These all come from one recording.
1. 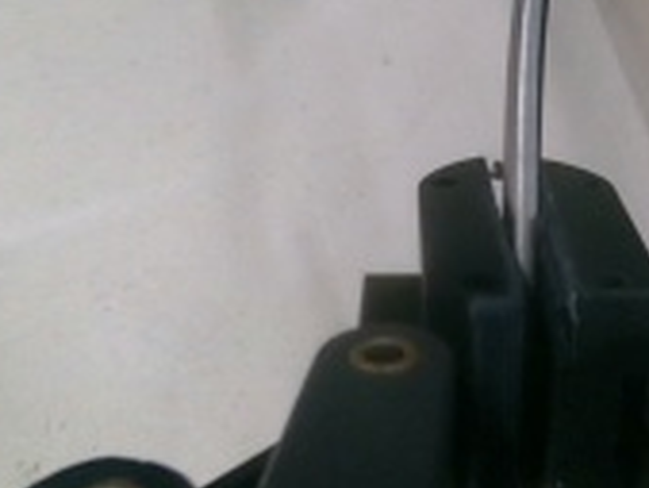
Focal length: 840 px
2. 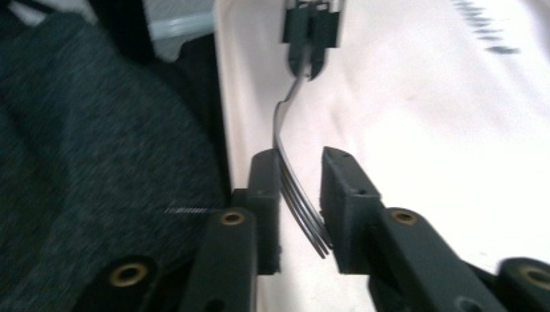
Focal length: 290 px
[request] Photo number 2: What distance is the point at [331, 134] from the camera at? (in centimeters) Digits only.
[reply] 20.0
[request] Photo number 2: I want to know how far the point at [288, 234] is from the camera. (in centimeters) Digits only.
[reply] 17.2
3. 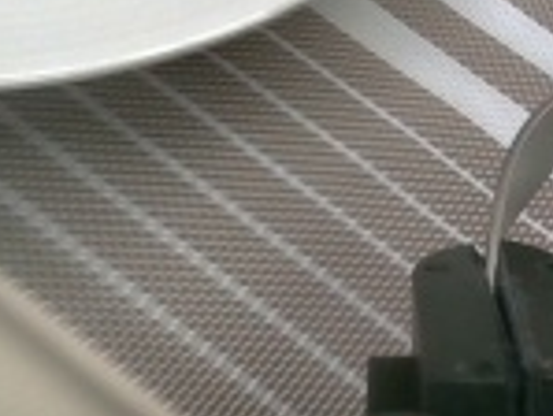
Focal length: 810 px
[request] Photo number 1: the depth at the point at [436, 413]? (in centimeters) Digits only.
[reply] 7.1
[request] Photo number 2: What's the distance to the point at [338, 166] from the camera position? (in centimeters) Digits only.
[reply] 9.2
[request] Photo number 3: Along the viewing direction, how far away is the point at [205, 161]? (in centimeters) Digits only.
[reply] 17.0
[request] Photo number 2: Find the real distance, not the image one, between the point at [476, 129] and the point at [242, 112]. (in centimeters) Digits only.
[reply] 16.2
